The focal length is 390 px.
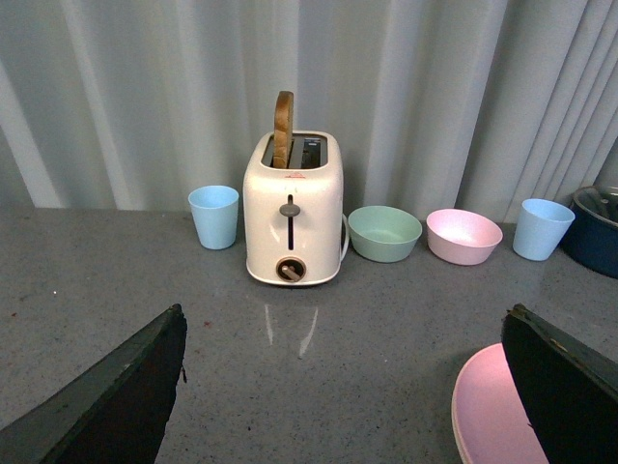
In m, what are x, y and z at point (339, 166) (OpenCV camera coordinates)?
(0.041, -0.093, 0.507)

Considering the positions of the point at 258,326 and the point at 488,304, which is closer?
the point at 258,326

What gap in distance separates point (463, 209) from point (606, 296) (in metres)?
0.273

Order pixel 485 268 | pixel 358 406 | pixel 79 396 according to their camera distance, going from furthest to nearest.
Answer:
1. pixel 485 268
2. pixel 358 406
3. pixel 79 396

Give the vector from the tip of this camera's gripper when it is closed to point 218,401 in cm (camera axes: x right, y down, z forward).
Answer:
(-10.0, 14.4, 28.7)

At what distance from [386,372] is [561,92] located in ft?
1.658

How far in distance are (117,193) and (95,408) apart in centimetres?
73.4

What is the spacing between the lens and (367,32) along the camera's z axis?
1.891 feet

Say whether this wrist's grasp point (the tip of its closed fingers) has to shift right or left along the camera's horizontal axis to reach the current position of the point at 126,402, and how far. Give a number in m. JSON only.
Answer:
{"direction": "left", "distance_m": 0.043}

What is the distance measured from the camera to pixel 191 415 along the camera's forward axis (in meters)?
0.376

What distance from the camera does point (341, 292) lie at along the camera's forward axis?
0.547m

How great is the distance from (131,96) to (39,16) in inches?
6.29

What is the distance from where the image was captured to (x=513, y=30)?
56.9 cm

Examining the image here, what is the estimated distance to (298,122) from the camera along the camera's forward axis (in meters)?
0.656

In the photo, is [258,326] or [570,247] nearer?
[258,326]

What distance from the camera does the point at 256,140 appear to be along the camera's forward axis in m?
0.687

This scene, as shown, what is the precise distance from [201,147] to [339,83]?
0.835 ft

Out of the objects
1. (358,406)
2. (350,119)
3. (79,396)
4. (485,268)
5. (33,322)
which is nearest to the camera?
(79,396)

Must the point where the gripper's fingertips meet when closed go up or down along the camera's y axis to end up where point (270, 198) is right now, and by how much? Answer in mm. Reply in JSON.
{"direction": "up", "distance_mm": 68}

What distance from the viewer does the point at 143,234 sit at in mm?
664

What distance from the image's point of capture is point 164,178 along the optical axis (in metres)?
0.723

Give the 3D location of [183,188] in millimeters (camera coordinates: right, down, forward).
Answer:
(-233, -93, 719)

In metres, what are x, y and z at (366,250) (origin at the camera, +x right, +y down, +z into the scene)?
(0.091, 0.020, 0.609)

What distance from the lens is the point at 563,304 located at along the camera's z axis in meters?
0.539

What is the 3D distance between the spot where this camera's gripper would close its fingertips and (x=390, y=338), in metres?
0.395

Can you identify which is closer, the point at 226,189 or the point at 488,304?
the point at 488,304

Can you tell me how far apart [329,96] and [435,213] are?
0.887 ft
